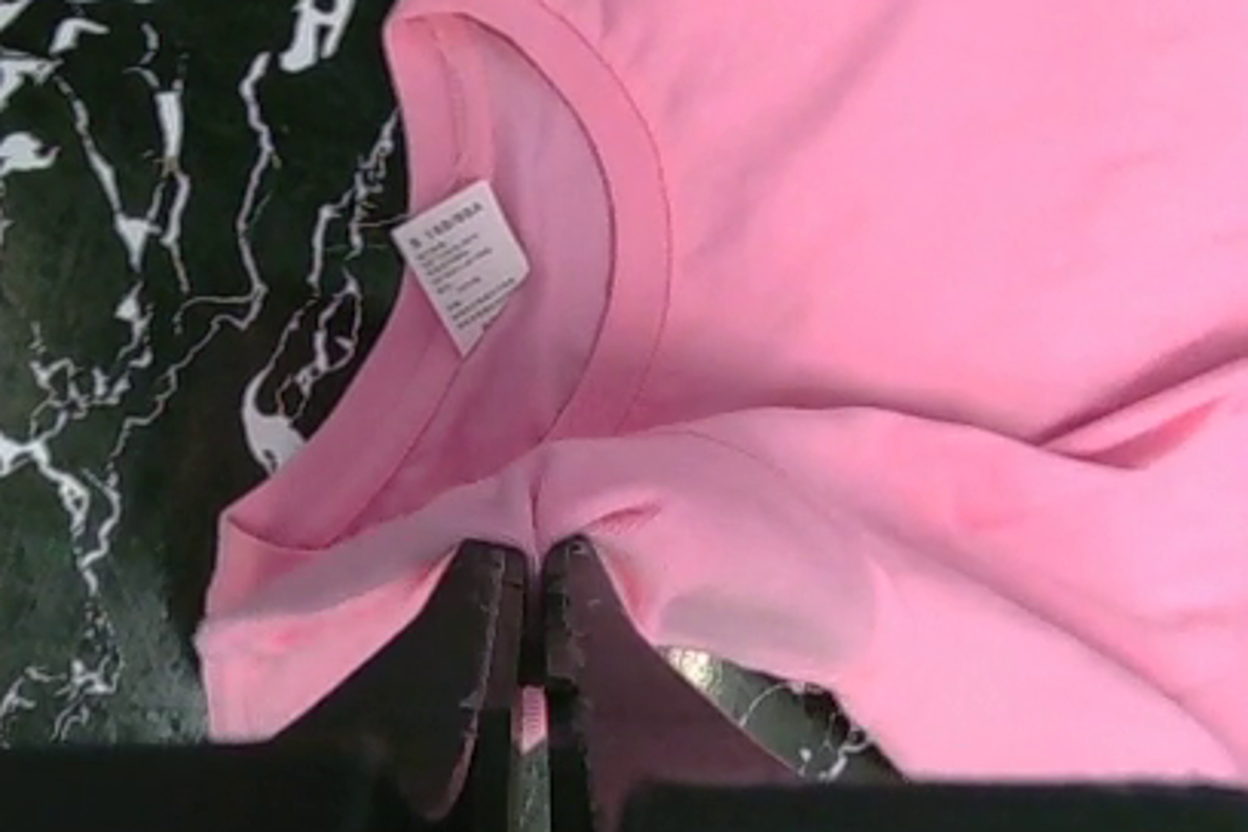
Judging by the image, how wide do you think the white size label at (466,258) is?
=> Around 29 mm.
Need to know the nearer one: the white size label at (466,258) or the pink cloth at (1010,344).
=> The white size label.
